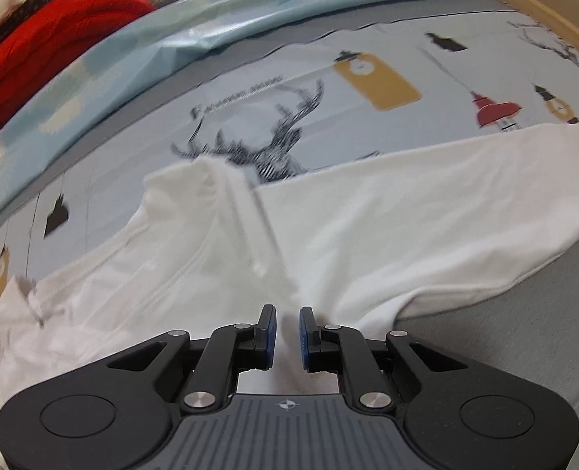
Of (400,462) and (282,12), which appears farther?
(282,12)

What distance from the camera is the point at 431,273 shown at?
19.5 cm

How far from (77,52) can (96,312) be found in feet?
1.852

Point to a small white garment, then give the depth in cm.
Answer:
(331, 231), 23.2 cm

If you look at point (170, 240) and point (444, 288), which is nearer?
point (444, 288)

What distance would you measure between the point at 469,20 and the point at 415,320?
21.45 inches

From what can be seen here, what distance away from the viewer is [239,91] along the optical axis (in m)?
0.347

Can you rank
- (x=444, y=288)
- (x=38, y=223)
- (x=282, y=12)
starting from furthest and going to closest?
1. (x=282, y=12)
2. (x=38, y=223)
3. (x=444, y=288)

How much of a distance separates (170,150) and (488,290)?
1.135ft

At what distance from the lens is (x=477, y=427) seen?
0.136ft

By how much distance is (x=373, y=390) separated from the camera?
6.0 centimetres

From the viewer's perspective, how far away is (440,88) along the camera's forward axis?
11.31 inches

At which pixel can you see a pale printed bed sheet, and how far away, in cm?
(371, 56), 33.6 cm

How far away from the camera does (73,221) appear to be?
1.021ft

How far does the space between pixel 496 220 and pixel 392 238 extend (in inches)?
3.63

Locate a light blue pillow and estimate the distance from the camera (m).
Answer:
[163, 44], 0.397 m

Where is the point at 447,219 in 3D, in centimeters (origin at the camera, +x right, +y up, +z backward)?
(12.6, 1.3, -21.7)

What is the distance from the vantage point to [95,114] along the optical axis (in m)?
0.404

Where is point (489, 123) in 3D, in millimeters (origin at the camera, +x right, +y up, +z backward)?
(212, 120, -252)

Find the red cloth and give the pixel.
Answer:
(51, 36)

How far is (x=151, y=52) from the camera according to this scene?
404 millimetres
